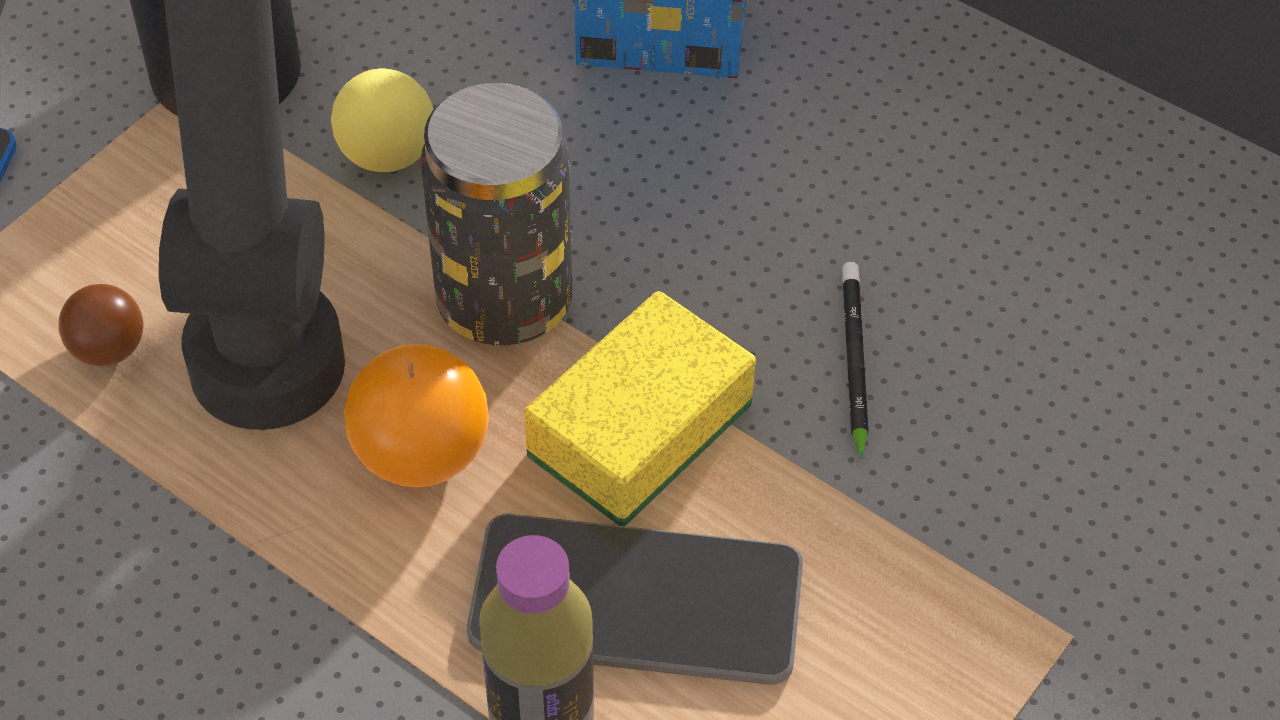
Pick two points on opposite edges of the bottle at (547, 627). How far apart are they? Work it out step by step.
Real size ≈ 4.7 cm
Edge pixels: (480, 629), (591, 626)
Size in pixels = sqrt((591 - 480)^2 + (629 - 626)^2) = 111 px
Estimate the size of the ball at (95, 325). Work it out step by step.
Real size ≈ 4.2 cm
Edge pixels: (58, 325), (143, 325)
Size in pixels = 143 - 58 = 85 px
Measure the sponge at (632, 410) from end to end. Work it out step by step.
Real size ≈ 11.0 cm
Edge pixels: (560, 481), (717, 330)
Size in pixels = sqrt((717 - 560)^2 + (481 - 330)^2) = 218 px
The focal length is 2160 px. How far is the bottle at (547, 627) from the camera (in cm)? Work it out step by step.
Depth = focal length * real size / size in pixels = 2160 * 4.7 / 111 = 91.5 cm
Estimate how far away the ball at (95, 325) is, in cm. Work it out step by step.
Depth = focal length * real size / size in pixels = 2160 * 4.2 / 85 = 106.7 cm
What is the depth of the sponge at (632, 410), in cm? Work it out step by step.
Depth = focal length * real size / size in pixels = 2160 * 11.0 / 218 = 109.0 cm
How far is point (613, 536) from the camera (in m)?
1.057
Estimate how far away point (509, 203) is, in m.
1.045
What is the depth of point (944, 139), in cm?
123.0
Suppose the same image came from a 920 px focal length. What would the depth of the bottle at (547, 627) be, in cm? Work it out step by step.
Depth = focal length * real size / size in pixels = 920 * 4.7 / 111 = 39.0 cm
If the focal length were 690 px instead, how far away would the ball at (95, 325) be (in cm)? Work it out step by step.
Depth = focal length * real size / size in pixels = 690 * 4.2 / 85 = 34.1 cm
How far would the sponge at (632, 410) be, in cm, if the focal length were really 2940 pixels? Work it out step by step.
Depth = focal length * real size / size in pixels = 2940 * 11.0 / 218 = 148.3 cm
